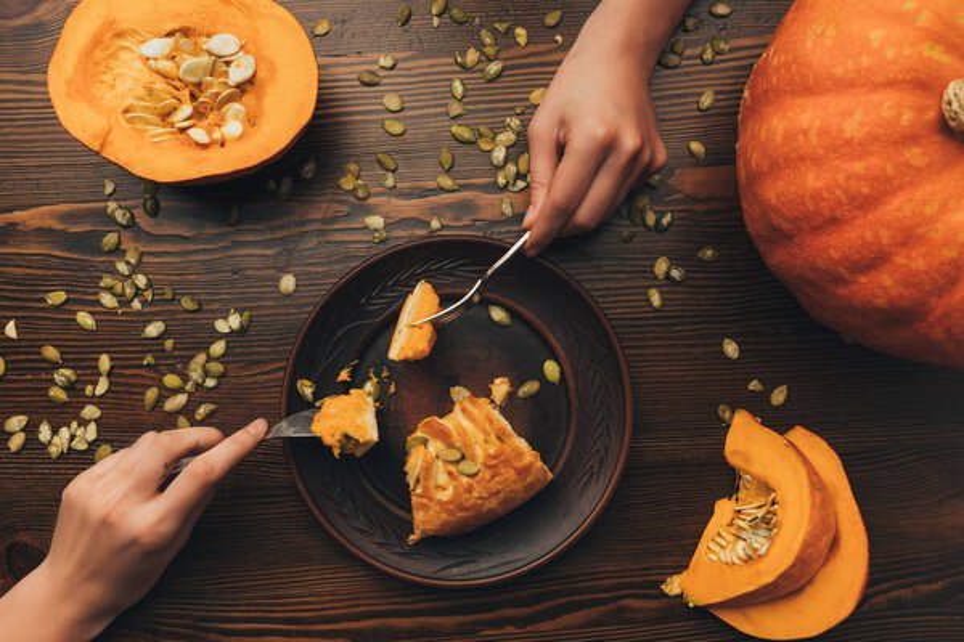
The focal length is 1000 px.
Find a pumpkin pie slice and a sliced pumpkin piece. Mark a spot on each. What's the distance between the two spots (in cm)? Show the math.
Pumpkin pie slice: at (468, 471), depth ≈ 64.2 cm
Sliced pumpkin piece: at (760, 525), depth ≈ 65.8 cm
Offset in the image plane ≈ 19.5 cm
Depth offset = 65.8 - 64.2 = 1.6 cm
Straight-line distance = √(offset in the image plane² + depth offset²) = √(19.5² + 1.6²) = 19.6 cm
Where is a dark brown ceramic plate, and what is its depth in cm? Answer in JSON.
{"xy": [466, 361], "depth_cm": 68.9}
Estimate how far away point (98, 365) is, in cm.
70.1
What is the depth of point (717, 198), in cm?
70.0
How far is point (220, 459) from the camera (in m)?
0.636
